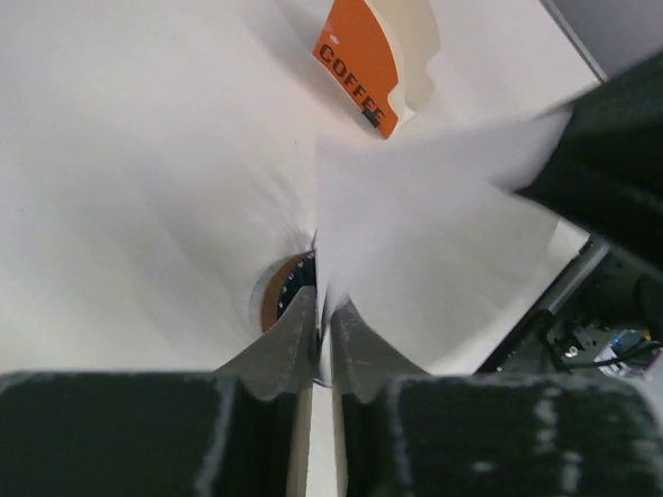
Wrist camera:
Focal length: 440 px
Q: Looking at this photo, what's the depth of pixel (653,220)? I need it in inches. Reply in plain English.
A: That's 5.5 in.
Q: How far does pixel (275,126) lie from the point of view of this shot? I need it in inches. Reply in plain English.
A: About 17.9 in.
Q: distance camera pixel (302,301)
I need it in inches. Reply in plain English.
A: It's about 5.0 in away.
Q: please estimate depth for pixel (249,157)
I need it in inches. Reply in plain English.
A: Around 17.4 in.
